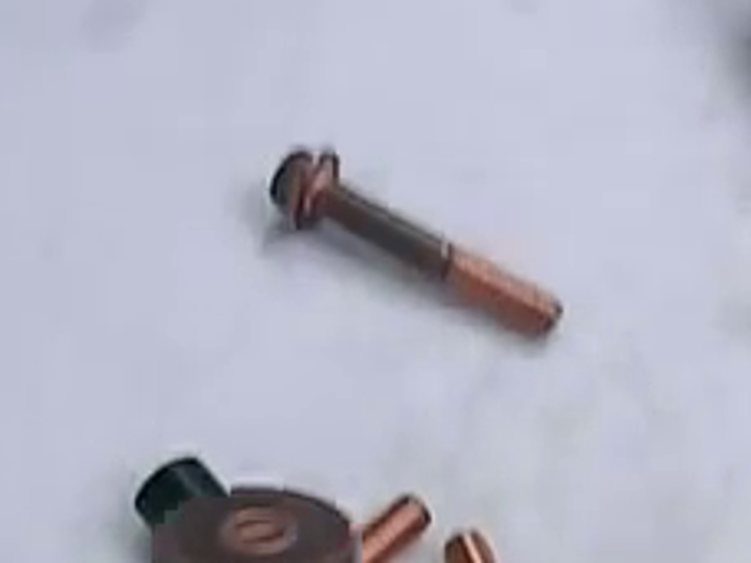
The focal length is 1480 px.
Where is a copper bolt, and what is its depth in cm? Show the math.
Position in the image: (311, 189)
Edges: (277, 167), (538, 334)
Size in pixels = sqrt((538 - 277)^2 + (334 - 167)^2) = 310 px
Physical size ≈ 7.3 cm
Distance from the camera = focal length * physical size / size in pixels = 1480 * 7.3 / 310 = 34.9 cm
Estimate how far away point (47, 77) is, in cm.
39.1
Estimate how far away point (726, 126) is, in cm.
36.5
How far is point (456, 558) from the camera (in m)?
0.309
